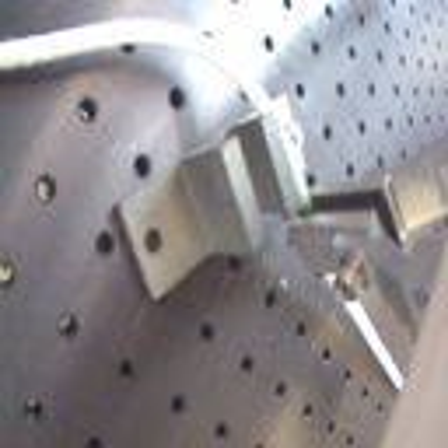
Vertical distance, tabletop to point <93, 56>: 0.000m
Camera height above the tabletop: 0.118m
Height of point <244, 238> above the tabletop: 0.026m
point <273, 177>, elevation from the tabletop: 0.026m
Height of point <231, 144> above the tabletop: 0.028m
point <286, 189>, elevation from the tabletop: 0.028m
